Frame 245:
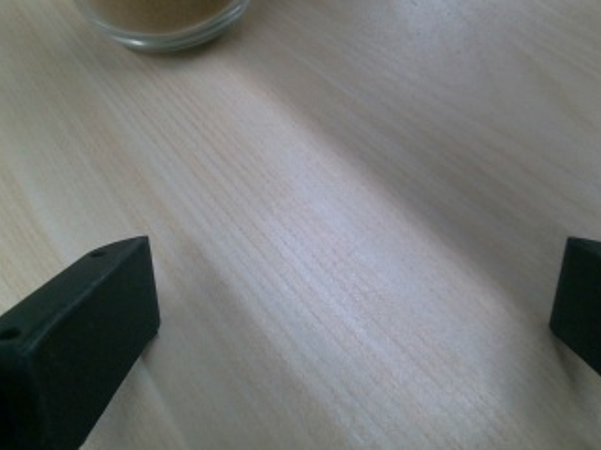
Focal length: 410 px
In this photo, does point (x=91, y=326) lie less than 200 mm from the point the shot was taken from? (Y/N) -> Y.
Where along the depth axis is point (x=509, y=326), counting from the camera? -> 125 mm.
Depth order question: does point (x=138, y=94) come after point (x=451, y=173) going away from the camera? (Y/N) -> Y.
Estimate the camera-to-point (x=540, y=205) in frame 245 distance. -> 140 mm.
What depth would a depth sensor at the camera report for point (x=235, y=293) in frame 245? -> 138 mm.
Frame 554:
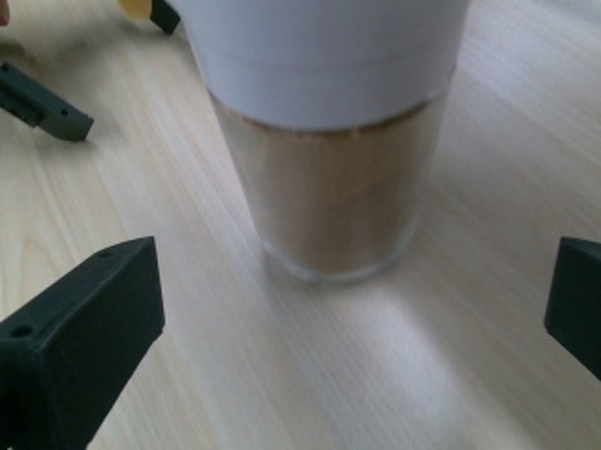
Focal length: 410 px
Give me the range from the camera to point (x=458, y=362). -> 172 mm.
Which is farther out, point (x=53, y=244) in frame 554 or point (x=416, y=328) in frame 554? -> Point (x=53, y=244) in frame 554.
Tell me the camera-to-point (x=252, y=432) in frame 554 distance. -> 167 mm.
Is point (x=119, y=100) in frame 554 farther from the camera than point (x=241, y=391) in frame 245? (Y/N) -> Y.
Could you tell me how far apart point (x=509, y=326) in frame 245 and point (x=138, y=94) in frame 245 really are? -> 169 mm.
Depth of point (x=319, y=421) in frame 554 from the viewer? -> 166 mm.
